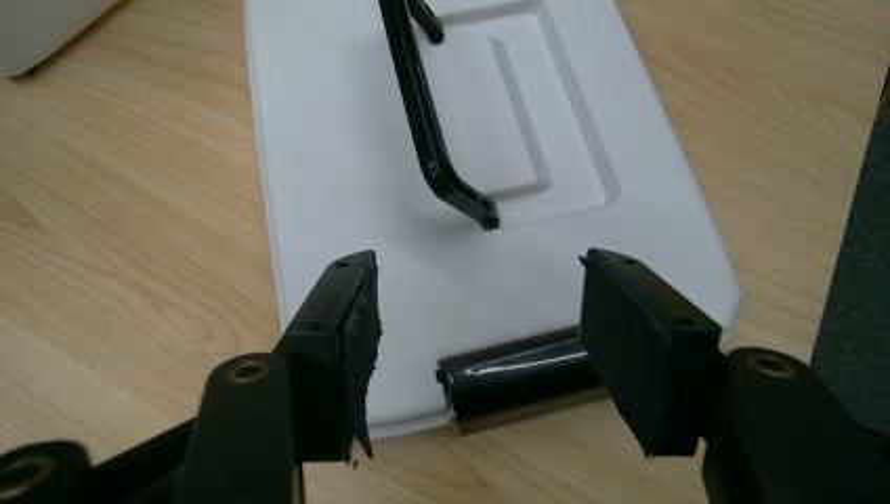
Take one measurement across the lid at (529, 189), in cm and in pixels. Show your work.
Actual size ≈ 17.4 cm
Opposite edges: (269, 224), (690, 168)
Size in the image = √((690 − 269)² + (224 − 168)²) = 425 px
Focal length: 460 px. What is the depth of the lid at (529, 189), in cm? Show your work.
Distance = focal length × actual size ÷ size in the image = 460 × 17.4 ÷ 425 = 18.8 cm
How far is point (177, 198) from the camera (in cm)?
21.6
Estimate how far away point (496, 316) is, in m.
0.17
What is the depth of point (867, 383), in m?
0.84
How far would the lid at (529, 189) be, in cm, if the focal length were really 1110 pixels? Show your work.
Distance = focal length × actual size ÷ size in the image = 1110 × 17.4 ÷ 425 = 45.4 cm
